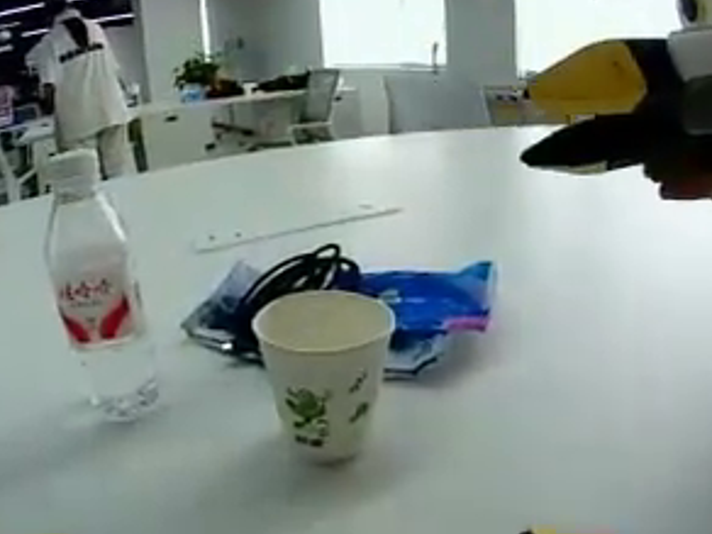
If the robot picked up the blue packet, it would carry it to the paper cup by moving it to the left in the frame.
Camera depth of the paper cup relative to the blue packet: closer.
